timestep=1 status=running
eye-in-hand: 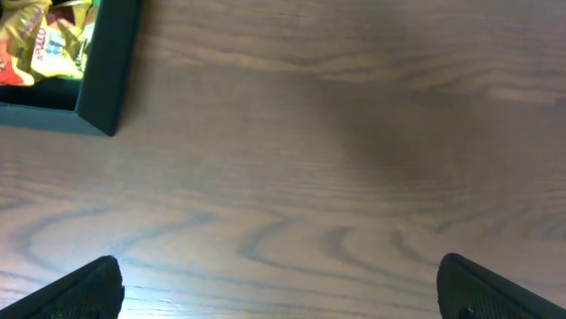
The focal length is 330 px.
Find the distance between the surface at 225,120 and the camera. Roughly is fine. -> 0.38 meters
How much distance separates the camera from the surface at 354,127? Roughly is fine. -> 0.40 meters
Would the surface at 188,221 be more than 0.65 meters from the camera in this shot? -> no
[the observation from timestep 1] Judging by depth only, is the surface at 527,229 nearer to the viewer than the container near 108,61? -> no
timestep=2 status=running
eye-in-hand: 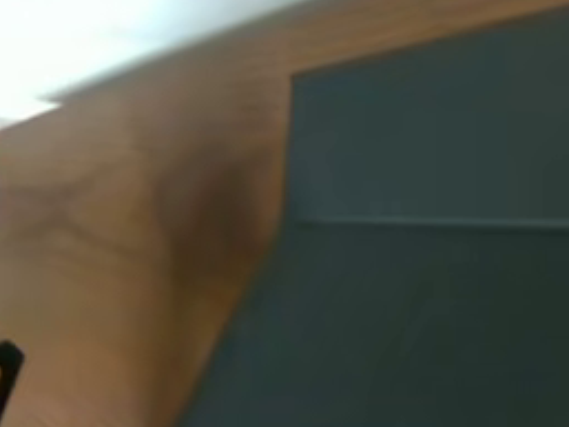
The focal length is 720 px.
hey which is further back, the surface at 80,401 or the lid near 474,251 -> the surface at 80,401
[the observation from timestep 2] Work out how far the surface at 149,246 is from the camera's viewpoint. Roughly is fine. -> 0.50 meters
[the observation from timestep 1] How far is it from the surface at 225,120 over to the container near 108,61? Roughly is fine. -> 0.14 meters
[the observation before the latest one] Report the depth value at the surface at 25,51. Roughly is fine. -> 0.33 meters
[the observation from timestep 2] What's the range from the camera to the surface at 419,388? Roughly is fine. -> 0.24 meters
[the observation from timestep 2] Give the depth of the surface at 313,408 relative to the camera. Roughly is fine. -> 0.27 meters
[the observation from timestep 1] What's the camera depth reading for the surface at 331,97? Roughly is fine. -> 0.41 meters
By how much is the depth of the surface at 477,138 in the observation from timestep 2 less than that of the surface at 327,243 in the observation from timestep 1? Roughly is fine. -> 0.10 meters
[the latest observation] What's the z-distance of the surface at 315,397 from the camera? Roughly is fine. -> 0.28 meters
